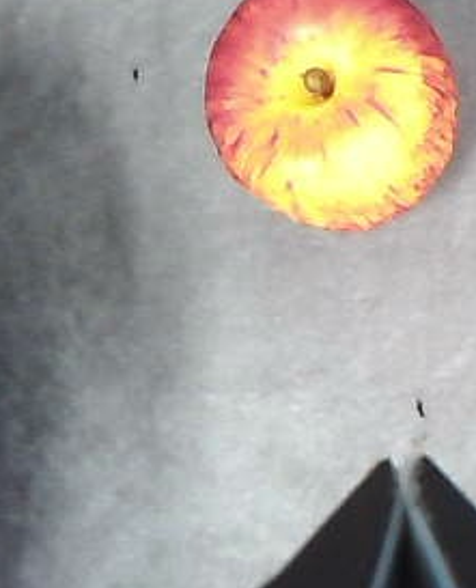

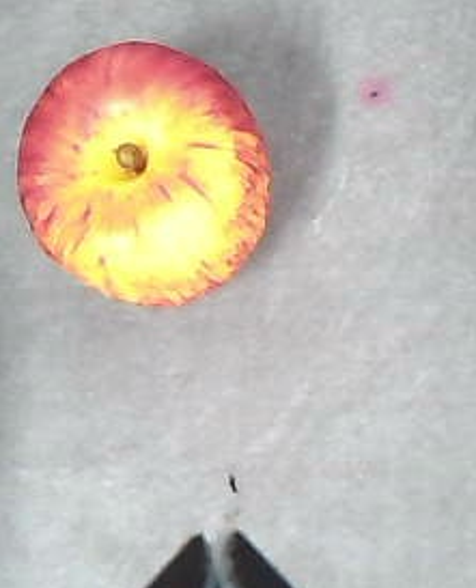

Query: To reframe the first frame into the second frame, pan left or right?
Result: right
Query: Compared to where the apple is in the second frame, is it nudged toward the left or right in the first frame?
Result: right
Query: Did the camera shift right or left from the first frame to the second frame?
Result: right
